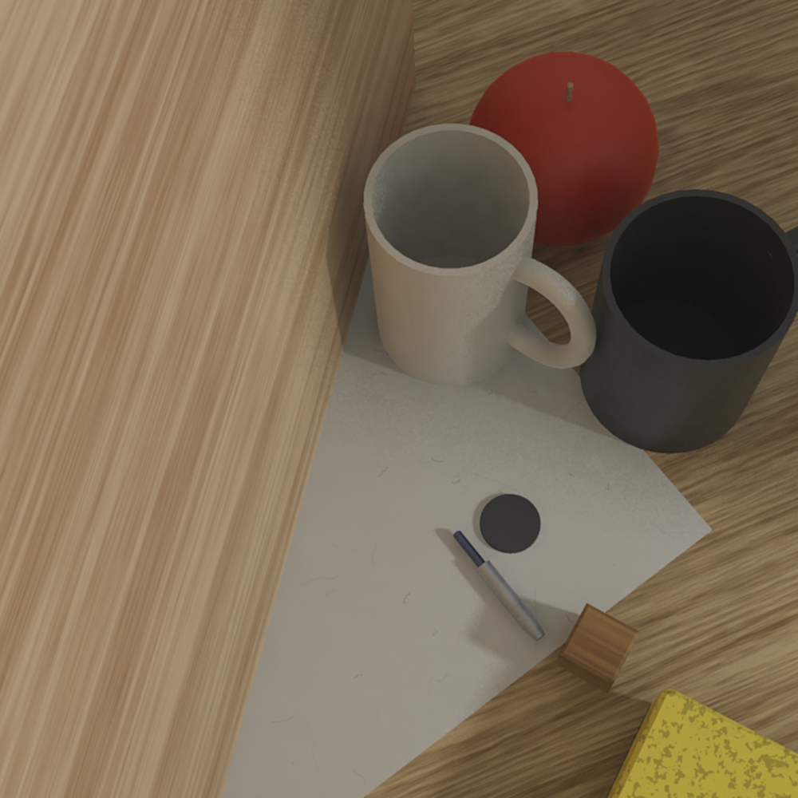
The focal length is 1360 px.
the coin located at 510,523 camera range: 57.2 centimetres
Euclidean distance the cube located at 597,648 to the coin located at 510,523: 6.8 centimetres
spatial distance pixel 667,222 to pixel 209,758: 27.0 centimetres
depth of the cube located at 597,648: 53.0 centimetres
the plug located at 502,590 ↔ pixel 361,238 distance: 16.4 centimetres
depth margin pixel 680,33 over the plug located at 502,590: 10.6 centimetres
